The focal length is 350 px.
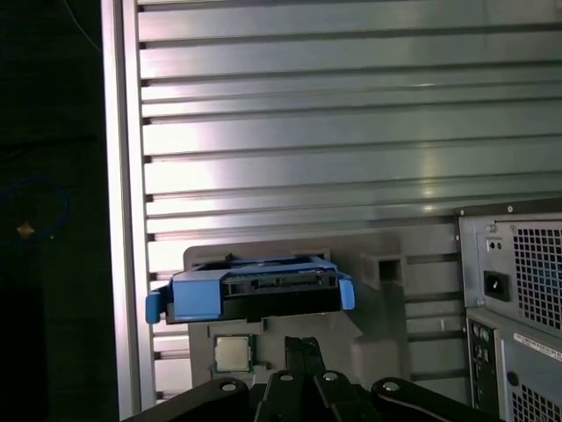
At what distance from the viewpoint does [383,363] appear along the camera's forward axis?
20.7 cm

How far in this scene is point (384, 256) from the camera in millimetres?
311

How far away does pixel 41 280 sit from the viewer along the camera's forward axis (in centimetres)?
113.9

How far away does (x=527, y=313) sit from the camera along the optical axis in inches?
11.10

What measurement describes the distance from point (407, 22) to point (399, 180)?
167 mm

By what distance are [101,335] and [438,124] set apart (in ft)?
3.92

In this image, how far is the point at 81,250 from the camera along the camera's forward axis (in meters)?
1.15

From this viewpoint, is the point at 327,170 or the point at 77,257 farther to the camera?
the point at 77,257

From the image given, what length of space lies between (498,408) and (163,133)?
403 mm

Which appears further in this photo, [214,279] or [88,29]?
[88,29]

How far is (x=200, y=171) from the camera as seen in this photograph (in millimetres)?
354

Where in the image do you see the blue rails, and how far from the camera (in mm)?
(189, 294), 194 mm

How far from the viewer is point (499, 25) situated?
36.5 centimetres

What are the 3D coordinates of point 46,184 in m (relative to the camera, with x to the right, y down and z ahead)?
(-0.788, -0.103, 1.152)

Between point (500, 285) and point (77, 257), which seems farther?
point (77, 257)

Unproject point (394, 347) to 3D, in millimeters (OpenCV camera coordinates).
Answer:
(69, 80, 209)

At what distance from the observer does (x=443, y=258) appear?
360 mm

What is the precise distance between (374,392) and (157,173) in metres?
0.31
